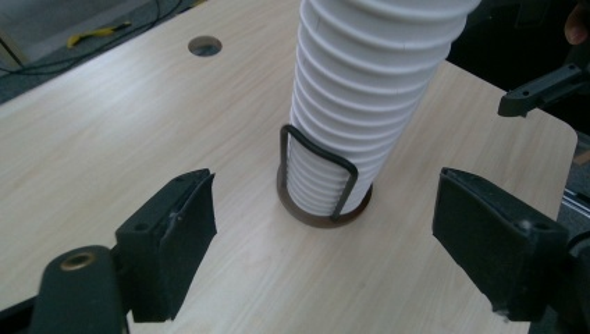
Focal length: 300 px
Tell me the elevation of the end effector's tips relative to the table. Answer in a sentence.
To bring its tips level with the table, the hand must descend 20.4 centimeters.
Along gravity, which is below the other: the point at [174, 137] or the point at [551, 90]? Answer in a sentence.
Of the point at [174, 137] and the point at [551, 90], the point at [174, 137] is lower.
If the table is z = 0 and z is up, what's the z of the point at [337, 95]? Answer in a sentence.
Measured up from the table, the point at [337, 95] is at 17.8 centimeters.
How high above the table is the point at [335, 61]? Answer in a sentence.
Measured up from the table, the point at [335, 61] is at 19.9 centimeters.
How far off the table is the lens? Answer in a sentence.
The camera is 30.3 centimeters above the table.
